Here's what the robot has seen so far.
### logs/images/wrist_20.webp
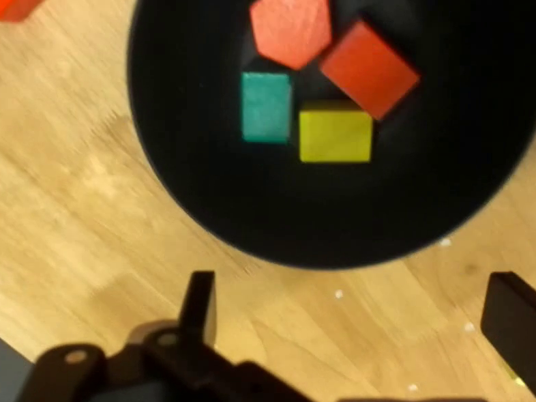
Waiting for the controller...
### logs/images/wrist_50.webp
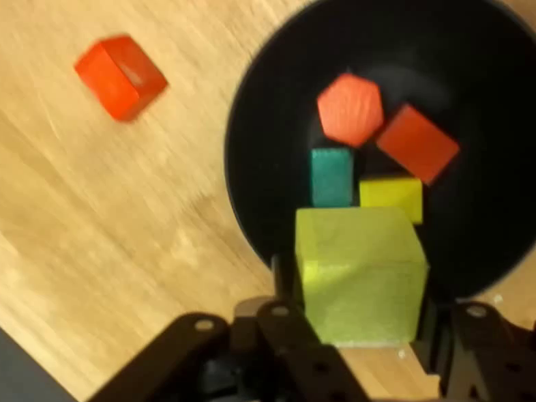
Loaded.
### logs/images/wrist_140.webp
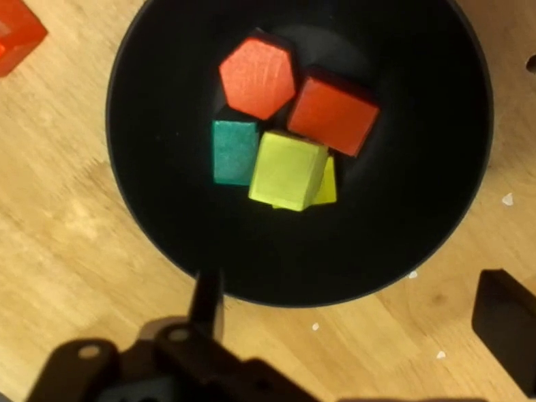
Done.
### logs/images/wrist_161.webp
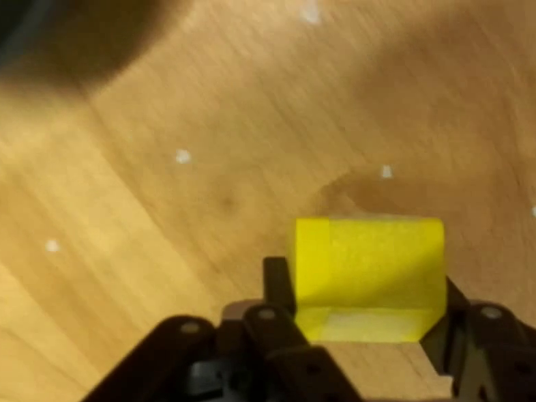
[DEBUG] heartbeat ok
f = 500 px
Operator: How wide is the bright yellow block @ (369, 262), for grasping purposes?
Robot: 4.3cm.
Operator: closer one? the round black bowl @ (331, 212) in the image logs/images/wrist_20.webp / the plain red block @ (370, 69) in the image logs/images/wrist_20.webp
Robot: The plain red block.
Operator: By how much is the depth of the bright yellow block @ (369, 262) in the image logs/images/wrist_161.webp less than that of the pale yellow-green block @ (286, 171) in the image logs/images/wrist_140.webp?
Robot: 11.4cm.
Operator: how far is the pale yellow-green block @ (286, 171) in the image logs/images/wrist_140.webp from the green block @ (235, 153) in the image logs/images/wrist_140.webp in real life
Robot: 2.9cm.
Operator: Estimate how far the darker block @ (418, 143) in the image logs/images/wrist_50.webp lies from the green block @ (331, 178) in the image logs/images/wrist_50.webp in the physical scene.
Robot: 5.2cm.
